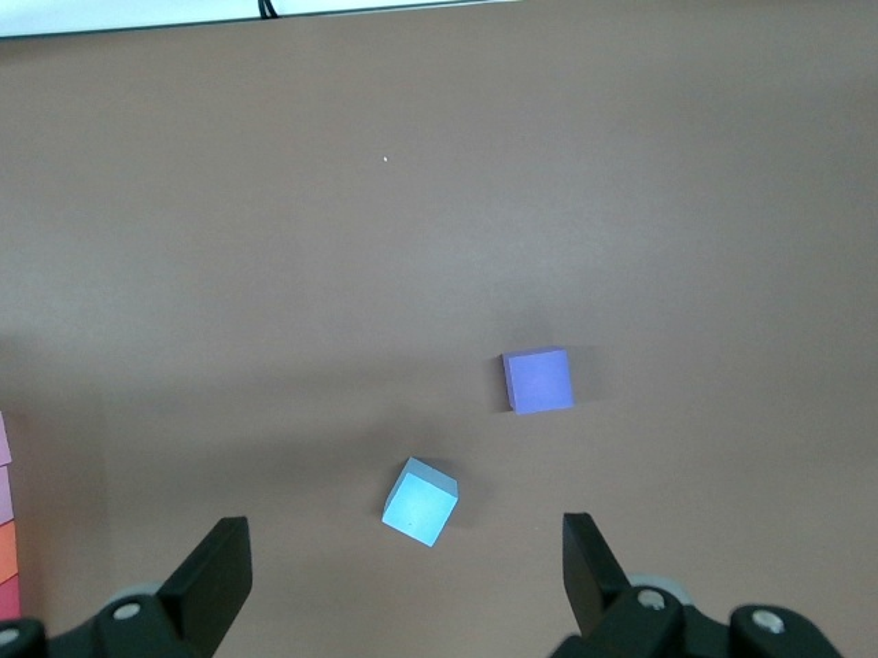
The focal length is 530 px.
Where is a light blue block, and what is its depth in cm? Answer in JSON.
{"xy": [421, 499], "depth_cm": 55.0}
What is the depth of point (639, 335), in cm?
60.1
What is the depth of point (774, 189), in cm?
59.3
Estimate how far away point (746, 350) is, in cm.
60.2
